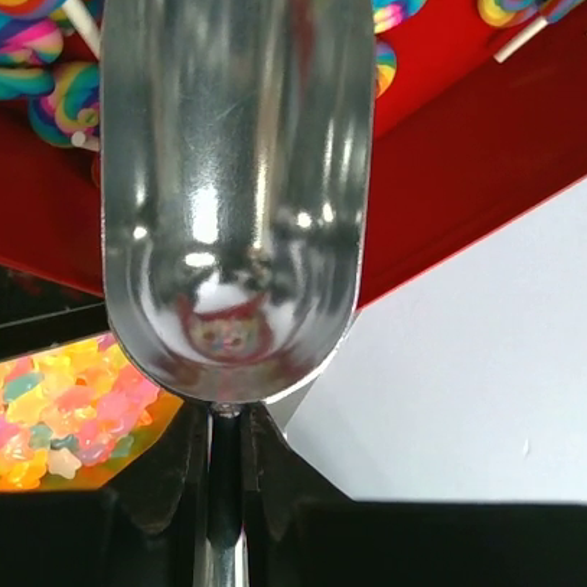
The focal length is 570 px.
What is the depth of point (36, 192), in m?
0.139
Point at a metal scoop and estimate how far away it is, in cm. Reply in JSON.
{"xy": [237, 97], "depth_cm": 10.7}
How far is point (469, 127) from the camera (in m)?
0.190
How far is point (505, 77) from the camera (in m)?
0.186
